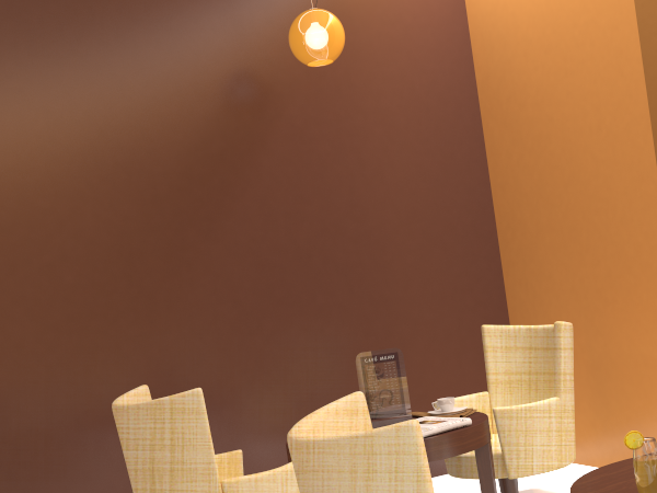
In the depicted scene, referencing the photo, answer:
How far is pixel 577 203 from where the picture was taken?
5383 mm

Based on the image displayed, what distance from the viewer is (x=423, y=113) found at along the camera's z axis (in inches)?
238

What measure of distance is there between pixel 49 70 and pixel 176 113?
0.70 metres

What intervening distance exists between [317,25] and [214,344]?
1784mm

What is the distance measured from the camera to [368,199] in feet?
19.2

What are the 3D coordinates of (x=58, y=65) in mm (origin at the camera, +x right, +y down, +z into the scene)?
(-1391, -931, 5099)

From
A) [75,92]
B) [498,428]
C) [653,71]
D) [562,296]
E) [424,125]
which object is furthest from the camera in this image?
[424,125]

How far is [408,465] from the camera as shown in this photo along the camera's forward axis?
1.78 metres

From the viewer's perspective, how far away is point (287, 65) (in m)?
5.72

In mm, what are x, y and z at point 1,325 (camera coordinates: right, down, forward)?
(-1601, 390, 4766)

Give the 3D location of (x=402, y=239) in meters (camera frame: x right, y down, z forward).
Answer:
(0.45, -0.04, 5.91)

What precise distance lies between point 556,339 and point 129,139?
247cm

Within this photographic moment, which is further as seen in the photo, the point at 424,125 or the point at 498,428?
the point at 424,125

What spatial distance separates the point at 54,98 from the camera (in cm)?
506

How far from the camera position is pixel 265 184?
558cm

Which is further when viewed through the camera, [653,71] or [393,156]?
[393,156]

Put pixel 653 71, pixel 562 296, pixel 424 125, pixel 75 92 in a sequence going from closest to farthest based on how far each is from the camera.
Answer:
1. pixel 653 71
2. pixel 75 92
3. pixel 562 296
4. pixel 424 125

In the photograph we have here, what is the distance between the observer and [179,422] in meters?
3.40

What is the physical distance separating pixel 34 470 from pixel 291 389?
1.48m

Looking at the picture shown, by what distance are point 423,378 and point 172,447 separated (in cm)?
270

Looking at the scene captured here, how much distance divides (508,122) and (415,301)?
1226mm

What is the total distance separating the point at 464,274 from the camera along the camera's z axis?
6051mm

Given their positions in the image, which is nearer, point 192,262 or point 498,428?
point 498,428
